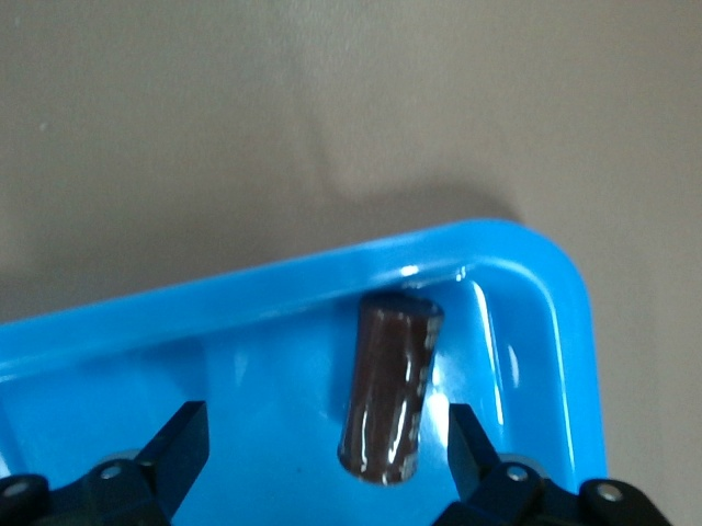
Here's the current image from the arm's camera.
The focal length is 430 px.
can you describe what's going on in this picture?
a shiny blue plastic tray sits on a plain beige-grey surface, with a dark brown cylinder lying inside it near one corner. two black gripper fingers reach in from the bottom of the view, and neither is holding anything.
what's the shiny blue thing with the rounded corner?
a plastic tray
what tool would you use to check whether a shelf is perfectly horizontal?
a spirit level
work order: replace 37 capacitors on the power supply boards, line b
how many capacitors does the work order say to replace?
it says to replace 37 capacitors.
Tell me the distance from the viewpoint to the surface at (579, 446).
I'd estimate 0.141 m.
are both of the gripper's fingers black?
yes, both fingers are black.
Tell me the distance from the viewpoint to the brown capacitor near (389, 390).
About 0.137 m.
